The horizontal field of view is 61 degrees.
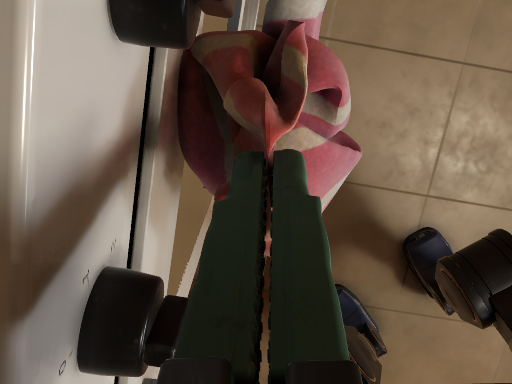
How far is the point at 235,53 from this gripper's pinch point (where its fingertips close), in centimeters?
5.6

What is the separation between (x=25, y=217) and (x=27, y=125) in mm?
20

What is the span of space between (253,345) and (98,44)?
0.089 metres

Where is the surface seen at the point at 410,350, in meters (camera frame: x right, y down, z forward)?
(0.401, 0.411, 1.137)

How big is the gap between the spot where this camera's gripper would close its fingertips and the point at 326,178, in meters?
0.075

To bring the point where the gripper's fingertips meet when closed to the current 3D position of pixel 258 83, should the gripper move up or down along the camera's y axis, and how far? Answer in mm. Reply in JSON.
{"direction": "up", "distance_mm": 34}

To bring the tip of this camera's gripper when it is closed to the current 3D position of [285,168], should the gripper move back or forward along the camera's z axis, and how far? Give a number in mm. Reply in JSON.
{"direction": "back", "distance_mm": 21}

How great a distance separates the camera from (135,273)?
16.0 cm

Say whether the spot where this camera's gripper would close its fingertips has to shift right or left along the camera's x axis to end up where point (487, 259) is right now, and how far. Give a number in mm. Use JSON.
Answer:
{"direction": "right", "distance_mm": 317}

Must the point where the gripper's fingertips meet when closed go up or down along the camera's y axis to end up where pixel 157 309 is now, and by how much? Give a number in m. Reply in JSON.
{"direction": "down", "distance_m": 0.052}

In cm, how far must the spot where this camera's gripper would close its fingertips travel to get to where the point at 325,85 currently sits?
6.1

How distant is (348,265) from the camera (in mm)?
1079

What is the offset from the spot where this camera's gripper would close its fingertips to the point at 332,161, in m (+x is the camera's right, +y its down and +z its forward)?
(0.034, -0.008, 0.060)

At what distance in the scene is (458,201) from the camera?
104.0 cm

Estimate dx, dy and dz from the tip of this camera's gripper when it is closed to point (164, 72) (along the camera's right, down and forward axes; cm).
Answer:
(-4.4, -4.3, 1.9)

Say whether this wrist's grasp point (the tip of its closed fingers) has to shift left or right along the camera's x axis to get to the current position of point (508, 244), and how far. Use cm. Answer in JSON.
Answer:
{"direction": "right", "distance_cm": 34.6}

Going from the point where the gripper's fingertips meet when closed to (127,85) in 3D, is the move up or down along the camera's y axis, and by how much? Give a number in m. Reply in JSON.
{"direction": "up", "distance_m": 0.029}

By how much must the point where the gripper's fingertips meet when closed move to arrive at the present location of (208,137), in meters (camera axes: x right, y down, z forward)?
(-0.031, -0.021, 0.065)

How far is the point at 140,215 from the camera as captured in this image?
0.662 ft

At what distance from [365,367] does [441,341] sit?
1.911ft
